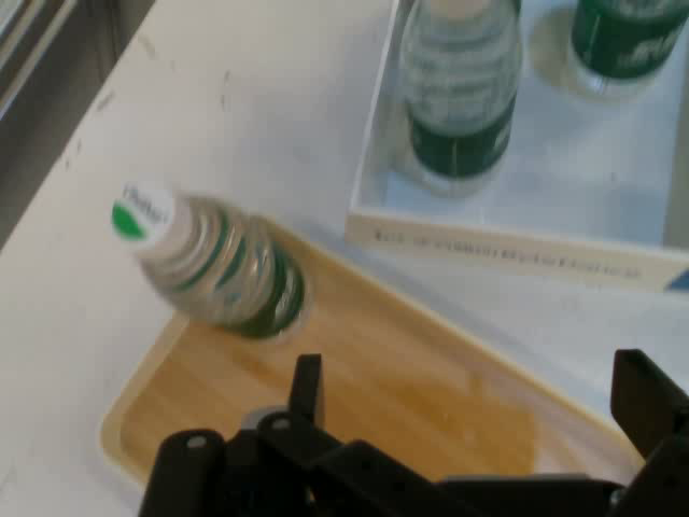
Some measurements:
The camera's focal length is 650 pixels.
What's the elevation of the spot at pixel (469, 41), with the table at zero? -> roughly 149 mm
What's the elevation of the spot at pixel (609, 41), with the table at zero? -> roughly 71 mm
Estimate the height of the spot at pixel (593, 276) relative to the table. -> roughly 16 mm
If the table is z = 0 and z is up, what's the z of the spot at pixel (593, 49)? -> roughly 58 mm
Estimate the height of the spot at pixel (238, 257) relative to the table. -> roughly 143 mm
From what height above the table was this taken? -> roughly 417 mm
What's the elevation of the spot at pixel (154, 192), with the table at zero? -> roughly 192 mm
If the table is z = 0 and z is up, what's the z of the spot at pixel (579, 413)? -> roughly 0 mm
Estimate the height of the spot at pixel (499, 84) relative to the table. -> roughly 117 mm
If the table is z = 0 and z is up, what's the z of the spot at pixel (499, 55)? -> roughly 135 mm
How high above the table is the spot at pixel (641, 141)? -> roughly 0 mm
